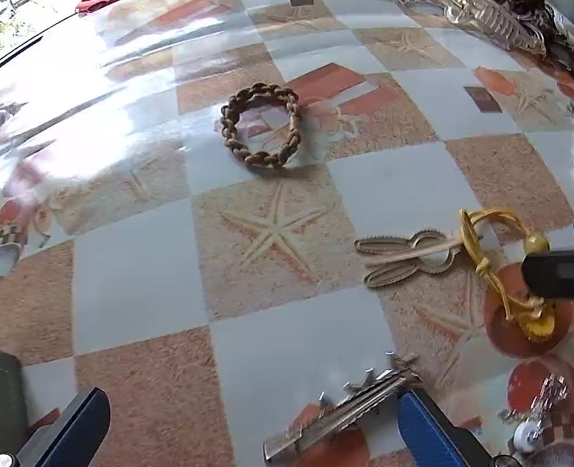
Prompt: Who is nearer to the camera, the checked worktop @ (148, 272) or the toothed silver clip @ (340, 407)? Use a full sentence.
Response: From the camera's viewpoint, the closer of the checked worktop @ (148, 272) and the toothed silver clip @ (340, 407) is the toothed silver clip.

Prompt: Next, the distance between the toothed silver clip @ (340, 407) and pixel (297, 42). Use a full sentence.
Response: The distance of the toothed silver clip @ (340, 407) from pixel (297, 42) is about 227 mm.

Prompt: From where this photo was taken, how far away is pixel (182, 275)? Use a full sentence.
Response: Relative to the camera, pixel (182, 275) sits at a depth of 139 mm.

